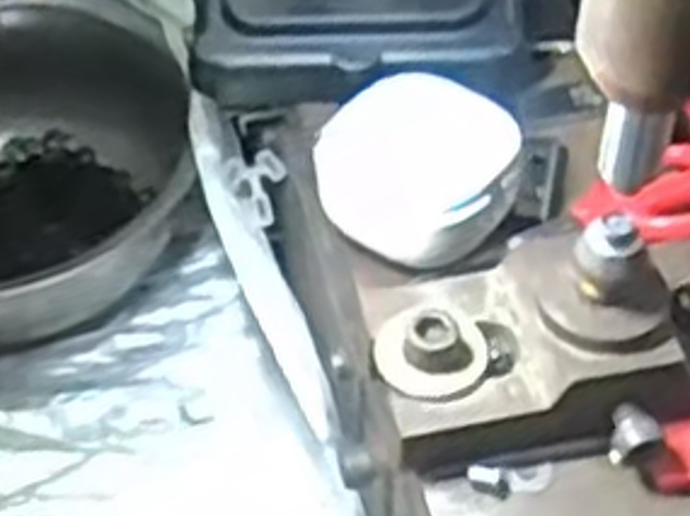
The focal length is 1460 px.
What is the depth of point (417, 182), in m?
0.418
